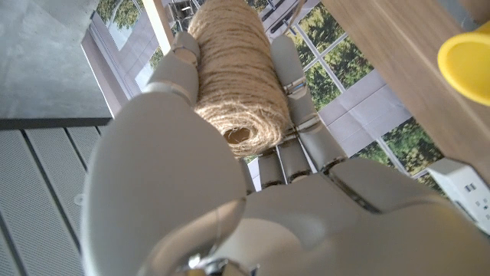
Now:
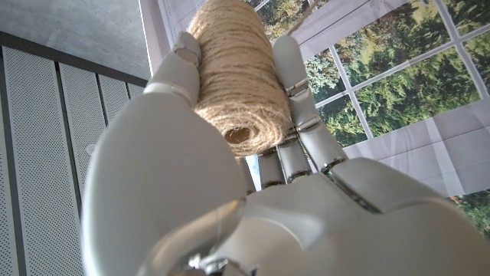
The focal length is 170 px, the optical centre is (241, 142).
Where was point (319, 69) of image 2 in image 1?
hidden
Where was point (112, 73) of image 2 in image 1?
[80, 122]
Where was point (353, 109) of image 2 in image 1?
hidden
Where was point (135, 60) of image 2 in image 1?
[99, 104]
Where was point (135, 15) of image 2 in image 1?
[87, 67]
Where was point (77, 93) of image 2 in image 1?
[51, 152]
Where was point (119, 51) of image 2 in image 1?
[81, 101]
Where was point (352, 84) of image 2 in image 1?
hidden
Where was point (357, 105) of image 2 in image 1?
hidden
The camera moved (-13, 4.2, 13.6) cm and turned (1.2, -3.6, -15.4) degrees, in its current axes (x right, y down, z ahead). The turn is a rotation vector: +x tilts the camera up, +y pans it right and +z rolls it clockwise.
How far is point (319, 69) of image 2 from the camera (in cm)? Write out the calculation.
Match in image 1: hidden, so can't triangulate
Estimated depth: about 44.7 cm
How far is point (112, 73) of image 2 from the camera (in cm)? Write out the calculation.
Match in image 1: (80, 122)
Lens distortion: small, but non-square pixels can throw off triangulation
Estimated depth: about 129.9 cm
